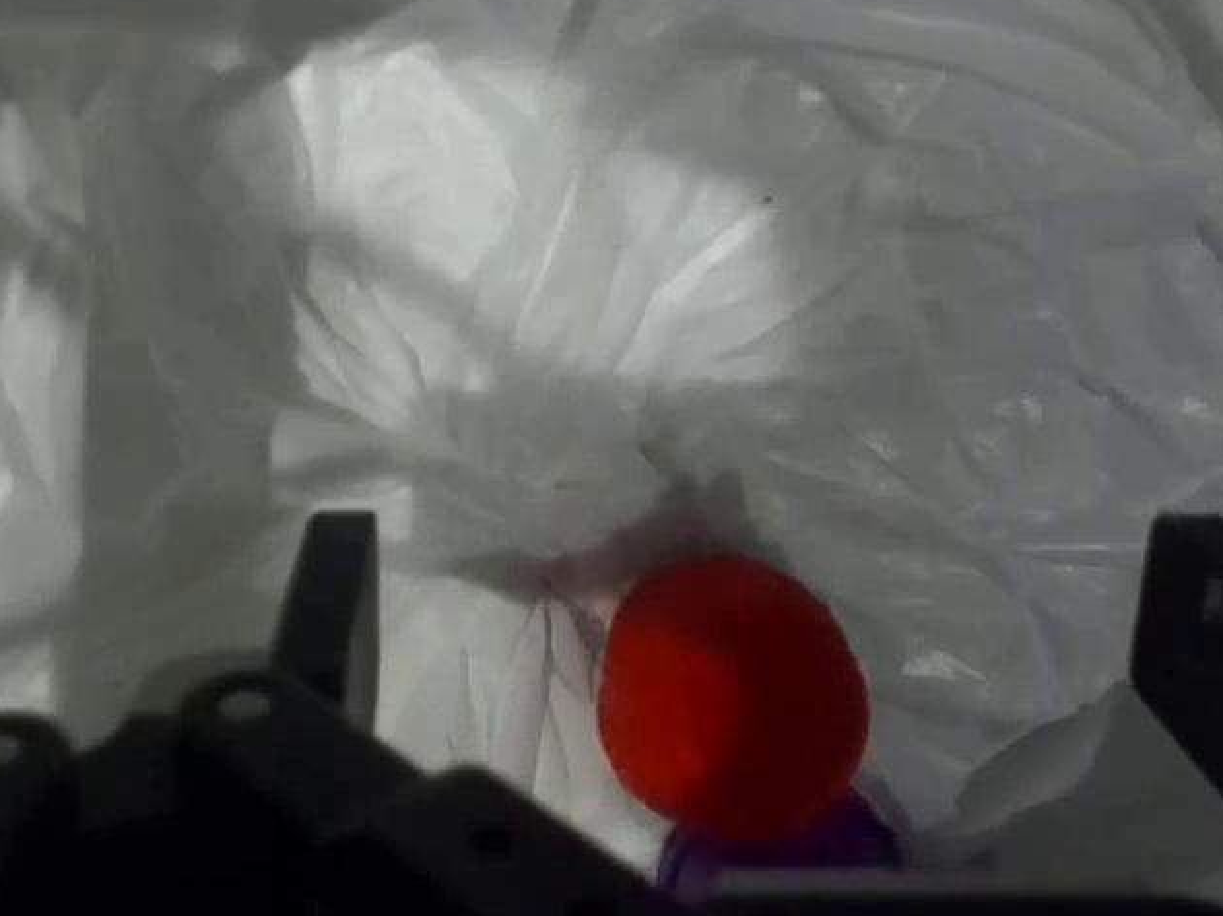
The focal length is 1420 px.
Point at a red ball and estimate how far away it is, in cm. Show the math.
Position in the image: (734, 691)
Edge pixels: (608, 636), (859, 762)
Size in the image = √((859 - 608)² + (762 - 636)²) = 281 px
Physical size ≈ 4.4 cm
Distance = focal length × physical size / size in the image = 1420 × 4.4 / 281 = 22.2 cm
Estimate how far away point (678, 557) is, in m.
0.248
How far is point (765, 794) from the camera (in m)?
0.220
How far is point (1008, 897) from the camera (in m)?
0.096
